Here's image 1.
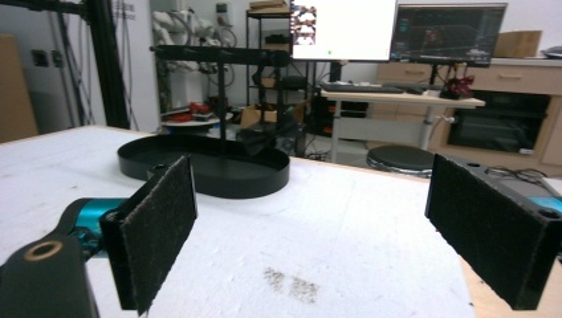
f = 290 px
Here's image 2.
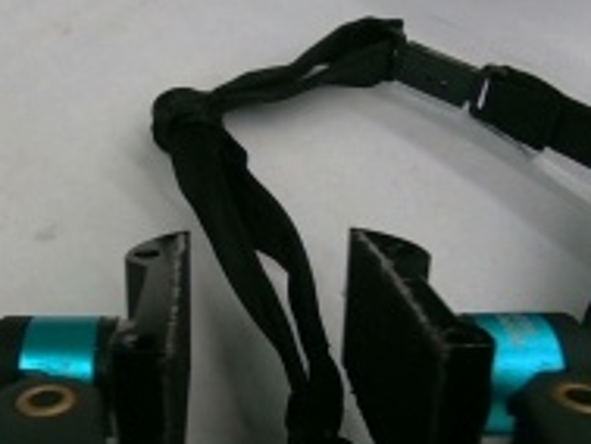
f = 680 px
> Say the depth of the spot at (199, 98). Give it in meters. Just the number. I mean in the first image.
3.22
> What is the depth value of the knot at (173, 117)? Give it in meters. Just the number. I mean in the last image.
0.13
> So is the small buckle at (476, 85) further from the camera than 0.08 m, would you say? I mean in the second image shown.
Yep
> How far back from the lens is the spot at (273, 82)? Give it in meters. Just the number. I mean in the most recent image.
0.14
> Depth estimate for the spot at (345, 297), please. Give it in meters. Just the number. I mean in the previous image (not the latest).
0.23
